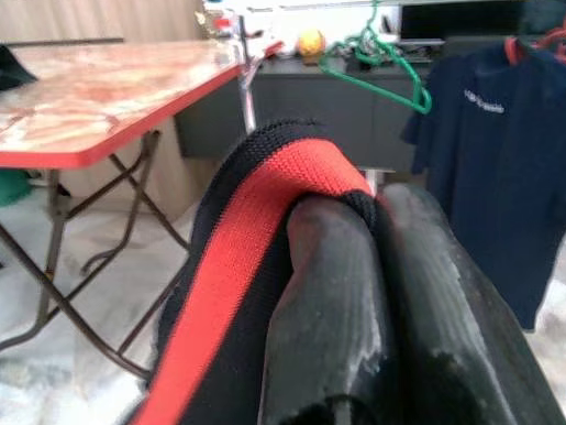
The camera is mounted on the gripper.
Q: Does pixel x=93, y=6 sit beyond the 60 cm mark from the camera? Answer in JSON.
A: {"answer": true}
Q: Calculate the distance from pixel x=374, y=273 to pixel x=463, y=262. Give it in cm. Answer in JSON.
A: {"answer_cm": 1.4}
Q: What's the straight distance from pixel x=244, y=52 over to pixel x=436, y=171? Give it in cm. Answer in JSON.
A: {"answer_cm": 43.8}
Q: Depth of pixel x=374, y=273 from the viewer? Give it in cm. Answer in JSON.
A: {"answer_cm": 6.7}
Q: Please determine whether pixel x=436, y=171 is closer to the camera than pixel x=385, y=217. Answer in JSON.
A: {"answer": false}
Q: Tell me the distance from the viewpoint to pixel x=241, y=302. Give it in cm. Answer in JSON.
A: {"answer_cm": 9.7}
